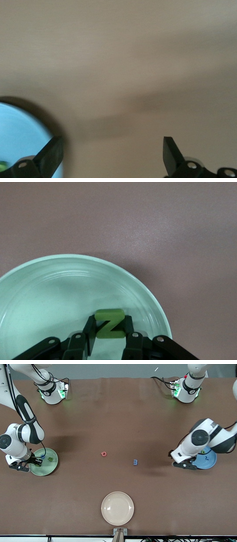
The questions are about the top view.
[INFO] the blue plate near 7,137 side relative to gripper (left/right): left
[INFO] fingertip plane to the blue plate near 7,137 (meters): 0.11
